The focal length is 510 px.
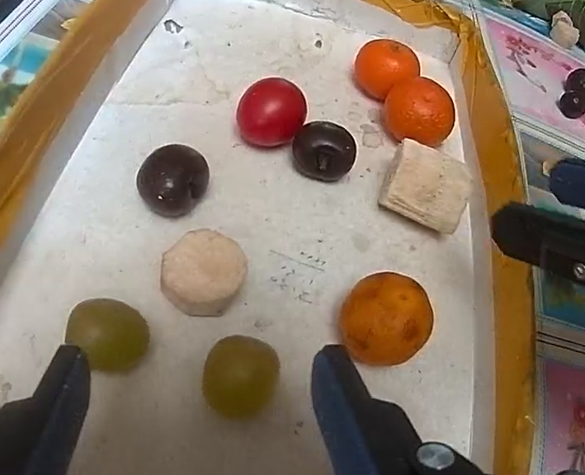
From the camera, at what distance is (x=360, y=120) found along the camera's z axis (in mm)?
251

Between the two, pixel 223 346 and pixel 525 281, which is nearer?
pixel 223 346

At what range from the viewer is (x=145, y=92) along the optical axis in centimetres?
22.5

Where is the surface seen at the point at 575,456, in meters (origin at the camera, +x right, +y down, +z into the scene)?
(0.123, 0.090, 0.175)

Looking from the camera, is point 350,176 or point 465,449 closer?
point 465,449

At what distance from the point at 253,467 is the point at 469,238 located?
5.46 inches

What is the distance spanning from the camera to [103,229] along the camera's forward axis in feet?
0.589

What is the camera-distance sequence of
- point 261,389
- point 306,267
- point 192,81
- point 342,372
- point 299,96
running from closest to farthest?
point 342,372 < point 261,389 < point 306,267 < point 299,96 < point 192,81

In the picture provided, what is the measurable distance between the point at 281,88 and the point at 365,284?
0.306 ft

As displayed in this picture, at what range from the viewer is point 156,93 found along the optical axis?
0.742 feet

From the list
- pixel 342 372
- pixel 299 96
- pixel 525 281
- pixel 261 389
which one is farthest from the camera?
pixel 299 96

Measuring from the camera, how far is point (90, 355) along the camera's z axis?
5.46 inches

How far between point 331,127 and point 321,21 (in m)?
0.116

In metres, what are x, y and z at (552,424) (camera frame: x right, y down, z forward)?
(0.111, 0.076, 0.182)

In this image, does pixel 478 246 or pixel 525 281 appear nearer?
pixel 525 281

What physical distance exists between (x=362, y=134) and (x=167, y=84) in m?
0.099

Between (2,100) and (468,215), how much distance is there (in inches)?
8.96

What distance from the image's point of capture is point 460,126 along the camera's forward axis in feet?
0.872

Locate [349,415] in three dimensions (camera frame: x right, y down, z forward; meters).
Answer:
(0.012, 0.034, 0.093)

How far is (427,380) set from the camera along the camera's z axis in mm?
178

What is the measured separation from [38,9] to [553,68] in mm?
378

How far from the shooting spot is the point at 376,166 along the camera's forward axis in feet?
0.771

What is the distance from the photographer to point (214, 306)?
0.165 m
